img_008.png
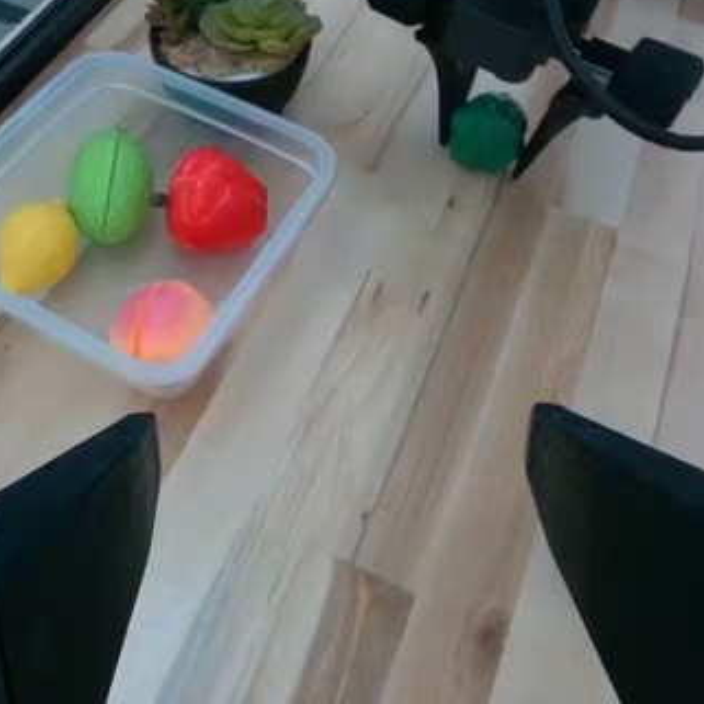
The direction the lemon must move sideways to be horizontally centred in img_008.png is right.
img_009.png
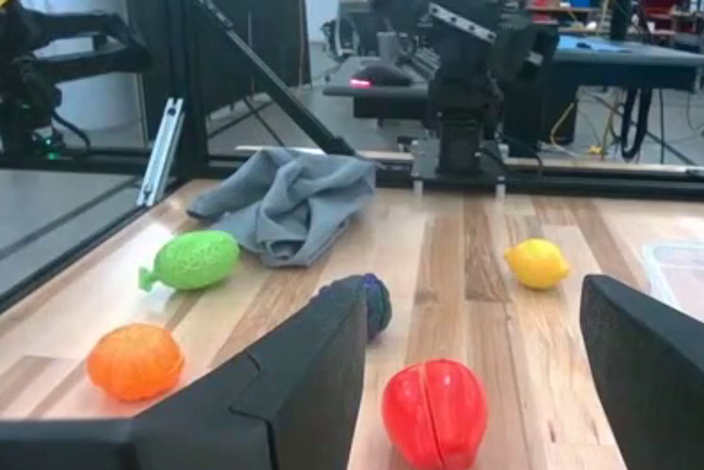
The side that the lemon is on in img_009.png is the right.
